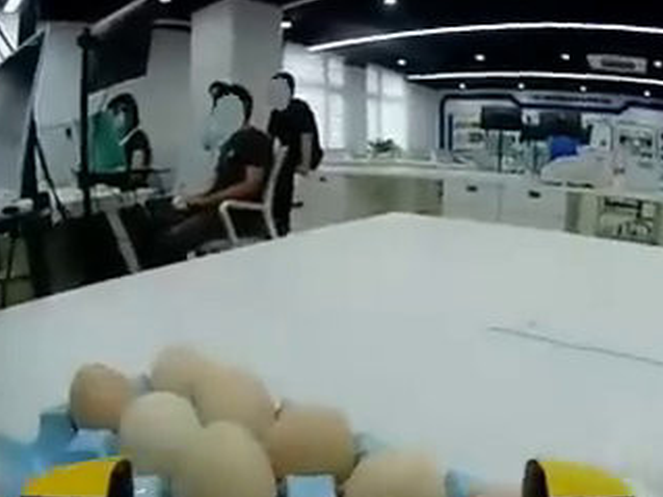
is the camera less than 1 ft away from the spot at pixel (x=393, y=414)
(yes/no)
Yes.
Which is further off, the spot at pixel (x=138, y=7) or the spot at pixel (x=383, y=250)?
The spot at pixel (x=138, y=7).
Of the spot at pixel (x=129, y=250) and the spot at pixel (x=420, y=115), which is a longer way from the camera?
The spot at pixel (x=420, y=115).
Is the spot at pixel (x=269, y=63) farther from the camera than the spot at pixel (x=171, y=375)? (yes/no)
Yes.
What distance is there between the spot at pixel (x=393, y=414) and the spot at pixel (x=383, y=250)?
Approx. 1.5 ft.
